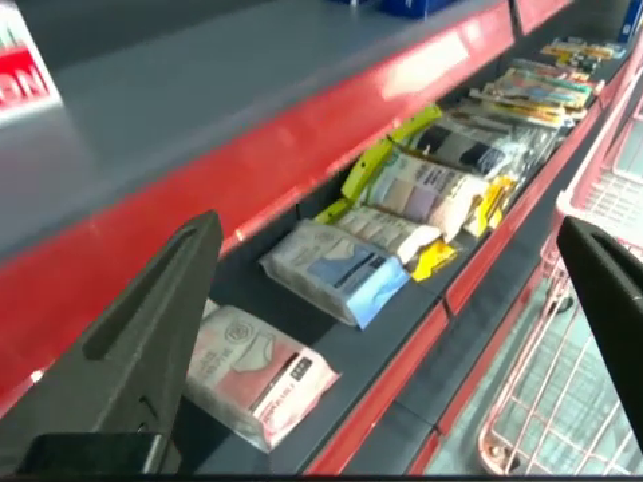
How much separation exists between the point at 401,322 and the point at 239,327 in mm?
227

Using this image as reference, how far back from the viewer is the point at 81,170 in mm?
182

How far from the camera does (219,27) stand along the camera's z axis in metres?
0.323

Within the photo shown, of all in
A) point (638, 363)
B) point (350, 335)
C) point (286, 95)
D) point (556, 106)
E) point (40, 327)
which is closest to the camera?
point (638, 363)

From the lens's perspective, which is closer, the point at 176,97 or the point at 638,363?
the point at 638,363

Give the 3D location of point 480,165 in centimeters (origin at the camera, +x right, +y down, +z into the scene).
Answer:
(27.7, -13.1, 75.4)

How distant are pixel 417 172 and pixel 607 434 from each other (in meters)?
0.783

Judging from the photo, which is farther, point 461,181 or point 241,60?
point 461,181

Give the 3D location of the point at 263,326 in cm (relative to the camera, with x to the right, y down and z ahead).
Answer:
(-7.5, 11.4, 59.3)

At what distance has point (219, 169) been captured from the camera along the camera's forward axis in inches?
7.66

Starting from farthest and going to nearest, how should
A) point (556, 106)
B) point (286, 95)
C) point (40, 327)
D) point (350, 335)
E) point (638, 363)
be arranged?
1. point (556, 106)
2. point (350, 335)
3. point (286, 95)
4. point (40, 327)
5. point (638, 363)

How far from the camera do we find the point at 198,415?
1.817 ft

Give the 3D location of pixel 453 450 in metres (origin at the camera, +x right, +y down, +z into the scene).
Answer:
(0.299, 0.475, 0.969)

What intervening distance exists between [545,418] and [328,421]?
72.7cm

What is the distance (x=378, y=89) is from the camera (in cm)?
25.9

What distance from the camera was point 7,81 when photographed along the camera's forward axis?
21.3 centimetres

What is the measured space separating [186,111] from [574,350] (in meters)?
1.225

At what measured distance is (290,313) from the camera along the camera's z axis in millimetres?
658

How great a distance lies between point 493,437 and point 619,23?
1.405 m

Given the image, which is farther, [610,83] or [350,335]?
[610,83]

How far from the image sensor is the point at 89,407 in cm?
7.5

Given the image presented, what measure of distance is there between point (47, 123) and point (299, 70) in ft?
0.402

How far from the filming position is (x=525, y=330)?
1189mm
